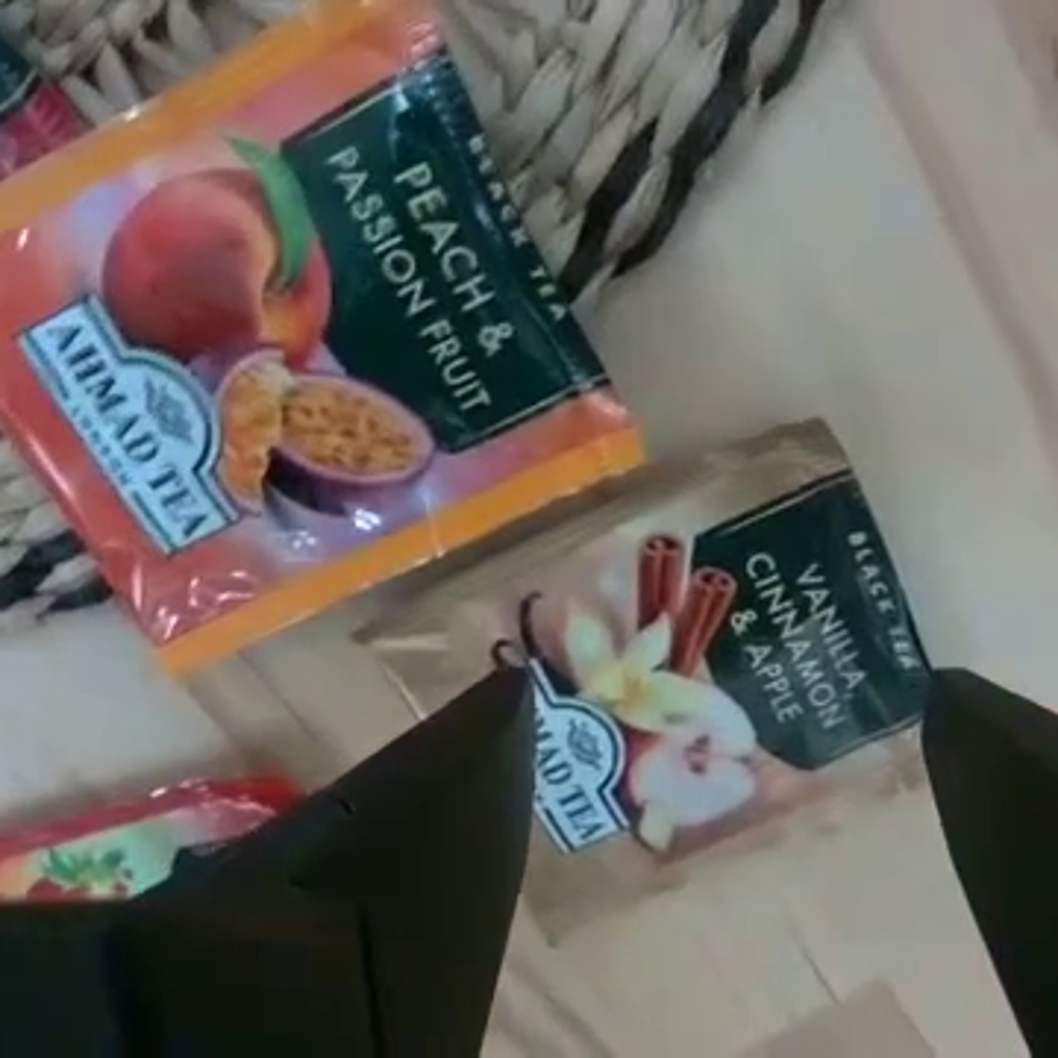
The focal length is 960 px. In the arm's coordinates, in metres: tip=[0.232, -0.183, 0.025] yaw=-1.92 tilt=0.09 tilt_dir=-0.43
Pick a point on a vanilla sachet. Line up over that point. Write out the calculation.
Vanilla sachet: at (712, 674)
Going straight down, the gripper lands at: (708, 591)
Gap right in the image ≈ 0.001 m
Gap up in the image ≈ -0.014 m
Image right, in the arm's axes = (cos(yaw), sin(yaw)) = (cos(-1.92), sin(-1.92)) = (-0.342, -0.940)
Image up, in the arm's axes = (-sin(yaw), cos(yaw)) = (0.940, -0.342)
Move = gap right × image right + gap up × image up = 0.001 × (-0.342, -0.940) + (-0.014) × (0.940, -0.342) = (-0.014, 0.004) m
New position = tip + move = (0.232, -0.183) + (-0.014, 0.004) = (0.218, -0.179) m
Length of the move = √((-0.014)² + 0.004²) = 0.015 m
Already lined up (within 0.02 m)? 0.015 < 0.02, so yes
